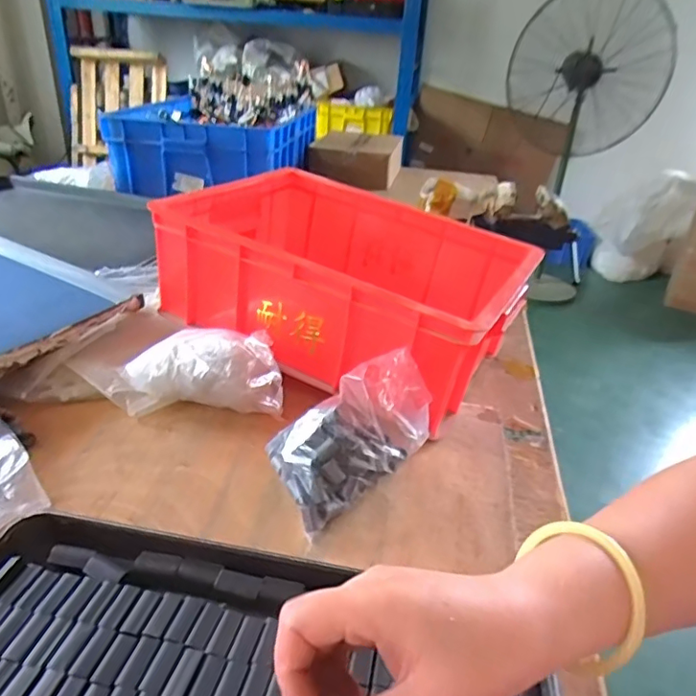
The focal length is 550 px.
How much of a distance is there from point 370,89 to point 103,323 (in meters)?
2.287

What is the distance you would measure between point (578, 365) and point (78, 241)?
72.70 inches

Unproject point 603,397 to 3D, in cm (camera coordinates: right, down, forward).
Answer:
(93.6, 18.1, 201.0)

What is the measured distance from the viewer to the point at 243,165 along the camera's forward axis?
3.958ft

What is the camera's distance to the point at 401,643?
0.225m

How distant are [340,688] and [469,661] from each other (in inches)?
2.53

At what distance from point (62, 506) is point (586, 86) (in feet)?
8.811

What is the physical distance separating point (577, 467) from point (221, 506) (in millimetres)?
1544

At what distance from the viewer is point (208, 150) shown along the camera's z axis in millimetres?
1200

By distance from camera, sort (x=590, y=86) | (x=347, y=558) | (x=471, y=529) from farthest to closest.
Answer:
1. (x=590, y=86)
2. (x=471, y=529)
3. (x=347, y=558)

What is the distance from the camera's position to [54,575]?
385 millimetres

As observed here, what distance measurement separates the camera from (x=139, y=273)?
0.793 m

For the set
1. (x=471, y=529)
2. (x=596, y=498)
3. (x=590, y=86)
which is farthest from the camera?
(x=590, y=86)

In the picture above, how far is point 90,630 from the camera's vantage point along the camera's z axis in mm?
351

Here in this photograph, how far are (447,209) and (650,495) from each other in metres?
0.774

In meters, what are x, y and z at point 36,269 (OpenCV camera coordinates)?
(-0.402, -0.101, 0.709)

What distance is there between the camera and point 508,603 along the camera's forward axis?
0.243 m

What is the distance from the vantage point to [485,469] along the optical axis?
1.769 feet

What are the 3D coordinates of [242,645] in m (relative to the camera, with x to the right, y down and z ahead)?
(-0.067, 0.190, 0.349)

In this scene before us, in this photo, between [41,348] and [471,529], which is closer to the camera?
[471,529]

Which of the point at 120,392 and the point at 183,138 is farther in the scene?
the point at 183,138

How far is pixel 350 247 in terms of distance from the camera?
0.822 metres

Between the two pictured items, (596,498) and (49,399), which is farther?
(596,498)
